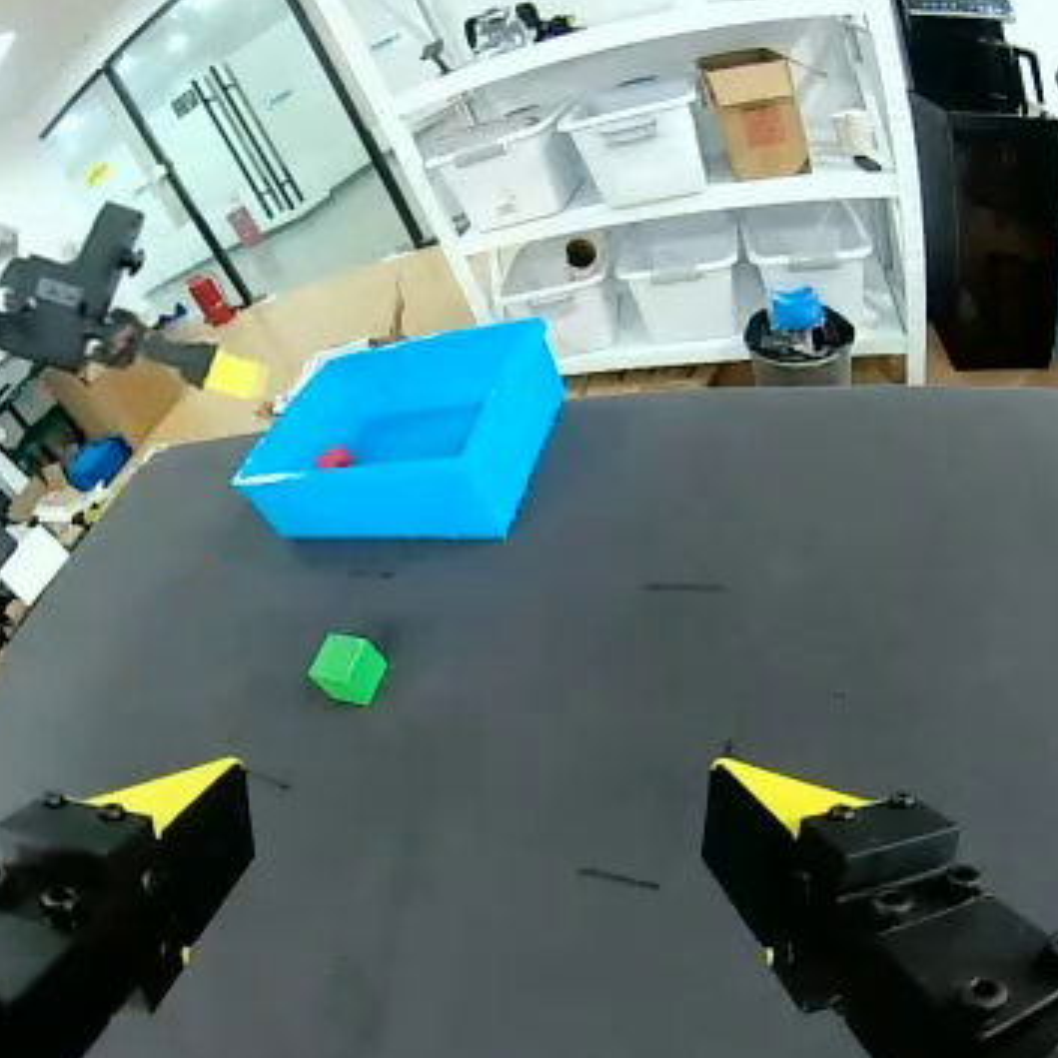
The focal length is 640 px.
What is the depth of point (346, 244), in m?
3.547
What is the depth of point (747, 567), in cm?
33.0
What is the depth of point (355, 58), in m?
1.121
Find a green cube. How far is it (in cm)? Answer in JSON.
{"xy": [352, 669], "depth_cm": 35.2}
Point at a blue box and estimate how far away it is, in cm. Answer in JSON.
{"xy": [397, 445], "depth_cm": 54.4}
